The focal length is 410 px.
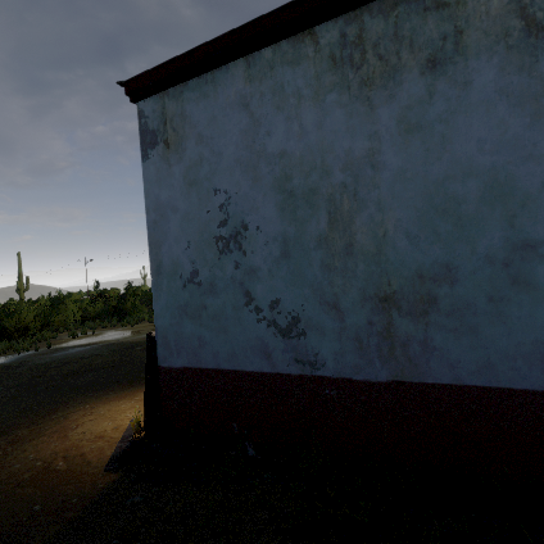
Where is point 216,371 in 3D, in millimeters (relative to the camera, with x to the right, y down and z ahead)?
(-574, 1057, 4583)

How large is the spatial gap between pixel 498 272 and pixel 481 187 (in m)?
0.64

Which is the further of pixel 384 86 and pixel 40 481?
pixel 40 481

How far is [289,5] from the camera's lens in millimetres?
3638

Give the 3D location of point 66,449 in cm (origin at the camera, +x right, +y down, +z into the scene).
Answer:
(-238, 207, 527)

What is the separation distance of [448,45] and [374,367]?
2.65m

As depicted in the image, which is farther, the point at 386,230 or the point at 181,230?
the point at 181,230

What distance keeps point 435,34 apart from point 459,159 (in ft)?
3.30

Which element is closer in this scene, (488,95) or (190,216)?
(488,95)

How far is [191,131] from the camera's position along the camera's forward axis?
4.59 metres

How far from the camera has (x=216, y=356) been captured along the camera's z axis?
15.0ft

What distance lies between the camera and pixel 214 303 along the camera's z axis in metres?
4.54

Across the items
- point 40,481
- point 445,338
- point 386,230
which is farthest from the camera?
point 40,481

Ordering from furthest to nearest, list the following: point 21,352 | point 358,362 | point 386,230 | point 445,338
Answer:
point 21,352
point 358,362
point 386,230
point 445,338

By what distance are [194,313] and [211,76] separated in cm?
257

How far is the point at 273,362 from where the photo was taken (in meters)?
4.11

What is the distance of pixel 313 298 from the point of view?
3787mm

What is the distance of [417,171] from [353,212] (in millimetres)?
643

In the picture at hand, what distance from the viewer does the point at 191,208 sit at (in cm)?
466

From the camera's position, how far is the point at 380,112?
10.8 ft

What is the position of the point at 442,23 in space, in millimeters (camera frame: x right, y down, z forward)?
(1306, -1912, 2930)

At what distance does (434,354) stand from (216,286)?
236 centimetres

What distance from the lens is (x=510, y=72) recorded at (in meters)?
2.68
